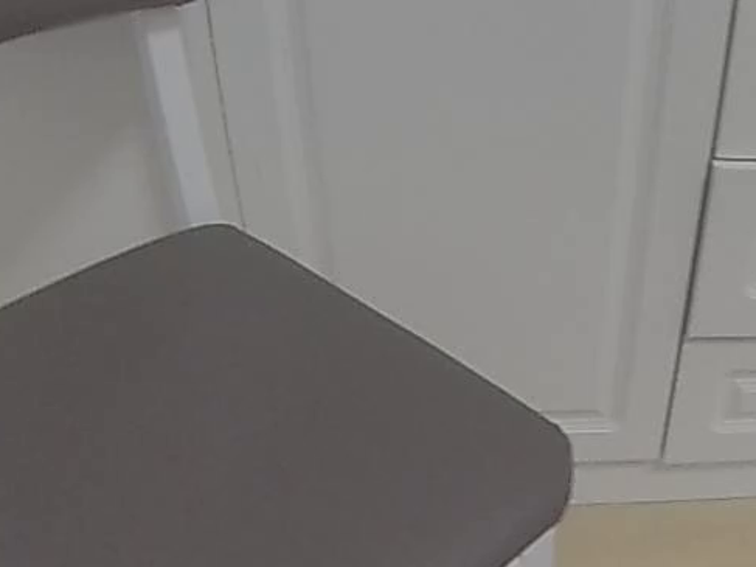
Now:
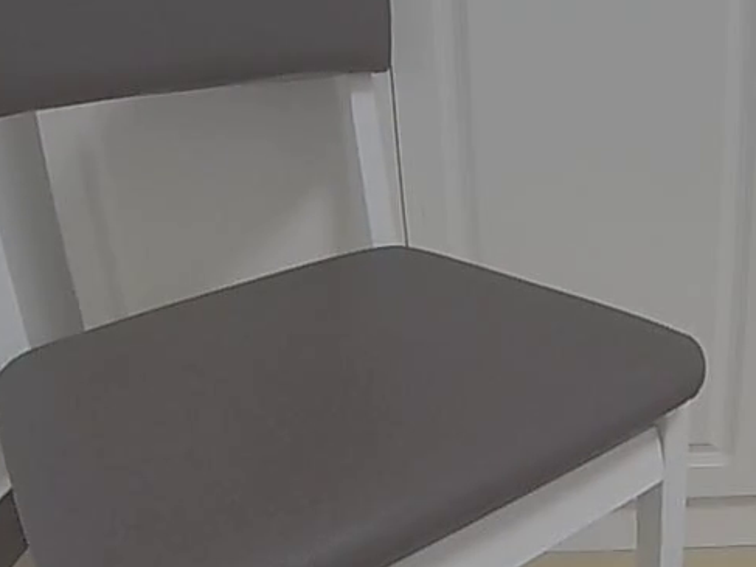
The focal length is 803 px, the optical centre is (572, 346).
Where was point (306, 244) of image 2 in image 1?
[118, 217]
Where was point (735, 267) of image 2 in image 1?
[632, 231]
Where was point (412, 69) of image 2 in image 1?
out of view
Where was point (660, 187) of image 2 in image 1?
[546, 138]
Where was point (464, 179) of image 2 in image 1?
[305, 125]
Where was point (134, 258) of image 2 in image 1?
out of view
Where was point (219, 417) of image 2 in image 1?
out of view
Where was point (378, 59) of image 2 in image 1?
out of view
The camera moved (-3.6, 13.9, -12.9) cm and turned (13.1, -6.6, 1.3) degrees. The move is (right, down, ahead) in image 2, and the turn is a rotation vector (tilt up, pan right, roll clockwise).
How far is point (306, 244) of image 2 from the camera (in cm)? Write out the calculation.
Same point in image 1: (118, 217)
Lens distortion: too large to triangulate
Depth by eye ≈ 80.5 cm
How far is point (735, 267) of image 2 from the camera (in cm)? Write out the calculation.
Same point in image 1: (632, 231)
Lens distortion: small
Without the rotation = (632, 231) rotated by (-13.1, 6.6, -1.3) degrees = (725, 413)
Shift in y = 413 - 267 = 146 px
Pixels from centre = 413 - 346 = 67 px
Depth = (focal length * move down - pixels from centre * move ahead) / shift = (803 * 13.9 - 67 * (-12.9)) / 146 = (11161.7 - (-864.3)) / 146 = 12026 / 146 = 82.4 cm
